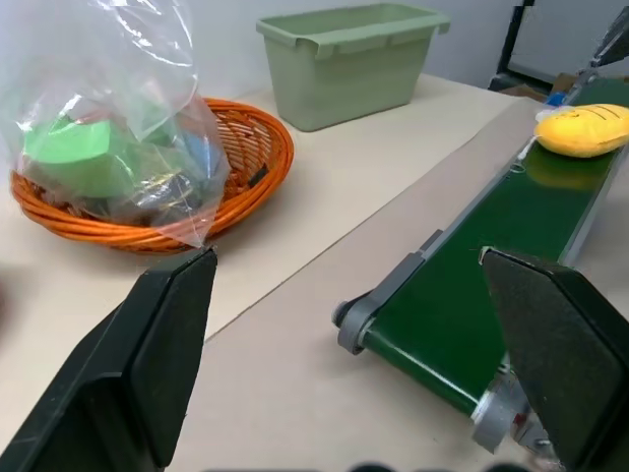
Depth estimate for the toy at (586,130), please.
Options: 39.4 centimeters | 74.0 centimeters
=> 39.4 centimeters
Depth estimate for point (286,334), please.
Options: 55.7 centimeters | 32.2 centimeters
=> 32.2 centimeters
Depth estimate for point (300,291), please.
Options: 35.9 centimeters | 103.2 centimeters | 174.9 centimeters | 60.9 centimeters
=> 35.9 centimeters
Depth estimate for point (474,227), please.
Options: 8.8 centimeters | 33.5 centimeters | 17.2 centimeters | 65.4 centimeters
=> 33.5 centimeters
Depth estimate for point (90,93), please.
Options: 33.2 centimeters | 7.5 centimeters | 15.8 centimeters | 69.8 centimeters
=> 33.2 centimeters
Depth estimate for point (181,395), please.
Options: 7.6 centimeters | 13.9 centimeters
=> 7.6 centimeters
